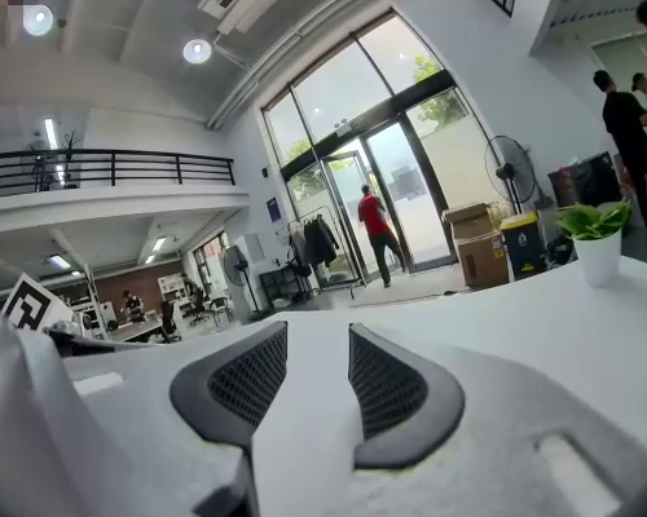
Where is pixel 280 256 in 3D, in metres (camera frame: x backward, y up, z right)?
(-3.872, 0.030, -0.868)

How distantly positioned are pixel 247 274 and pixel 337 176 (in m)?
2.527

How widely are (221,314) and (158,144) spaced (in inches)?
180.89

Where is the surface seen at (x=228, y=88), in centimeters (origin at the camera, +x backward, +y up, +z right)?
(-340.4, 410.5, -236.2)

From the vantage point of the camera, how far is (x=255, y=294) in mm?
3851

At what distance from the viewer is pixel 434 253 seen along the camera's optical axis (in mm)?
2705

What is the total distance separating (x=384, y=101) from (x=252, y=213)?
132.31 inches

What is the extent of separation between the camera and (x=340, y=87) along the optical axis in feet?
8.619

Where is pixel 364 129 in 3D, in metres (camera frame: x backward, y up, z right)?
(-2.633, 2.005, 0.661)

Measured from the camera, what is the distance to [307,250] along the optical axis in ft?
10.555

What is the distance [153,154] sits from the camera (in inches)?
103.33

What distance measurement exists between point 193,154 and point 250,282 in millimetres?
3011

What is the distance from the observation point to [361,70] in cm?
235.4

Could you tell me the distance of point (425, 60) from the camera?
1.834m

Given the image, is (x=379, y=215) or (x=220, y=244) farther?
(x=220, y=244)

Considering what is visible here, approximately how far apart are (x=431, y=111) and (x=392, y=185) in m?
1.247

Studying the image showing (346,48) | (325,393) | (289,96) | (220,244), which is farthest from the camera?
(220,244)

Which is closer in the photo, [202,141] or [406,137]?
[406,137]

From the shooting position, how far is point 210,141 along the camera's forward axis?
368.1cm

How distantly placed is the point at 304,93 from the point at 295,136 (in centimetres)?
90.2

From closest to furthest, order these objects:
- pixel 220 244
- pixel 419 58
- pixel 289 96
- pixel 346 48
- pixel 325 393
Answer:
pixel 325 393, pixel 419 58, pixel 346 48, pixel 289 96, pixel 220 244

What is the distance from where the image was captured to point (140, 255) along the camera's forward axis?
180.00 inches

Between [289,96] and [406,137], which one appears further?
[289,96]
